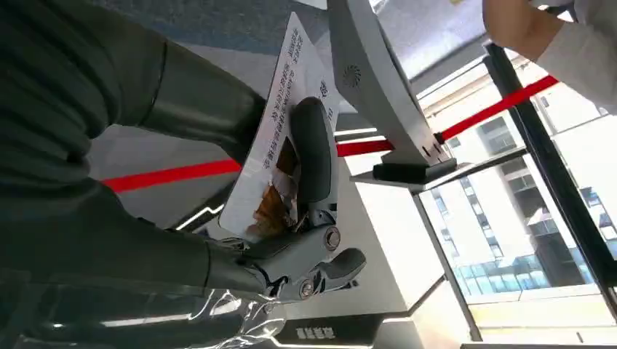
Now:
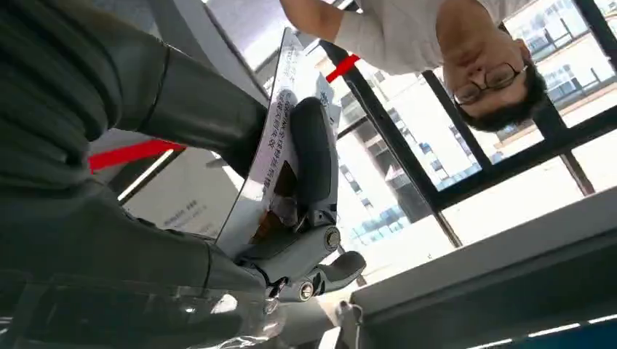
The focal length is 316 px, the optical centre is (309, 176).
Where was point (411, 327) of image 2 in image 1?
out of view
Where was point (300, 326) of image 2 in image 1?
out of view
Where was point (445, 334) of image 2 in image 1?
out of view
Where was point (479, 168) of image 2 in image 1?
out of view
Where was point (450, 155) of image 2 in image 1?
out of view
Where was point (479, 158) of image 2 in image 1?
out of view
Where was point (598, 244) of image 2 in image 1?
out of view
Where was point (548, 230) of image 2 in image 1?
out of view
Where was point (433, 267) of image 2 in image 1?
out of view
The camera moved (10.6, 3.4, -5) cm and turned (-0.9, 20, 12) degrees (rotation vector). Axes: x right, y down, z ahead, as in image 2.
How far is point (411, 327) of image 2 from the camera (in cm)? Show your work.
Match in image 1: out of view, so can't triangulate
Depth by eye: about 342.9 cm
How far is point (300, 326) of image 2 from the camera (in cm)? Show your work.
Match in image 1: out of view, so can't triangulate
Depth by eye: about 332.4 cm
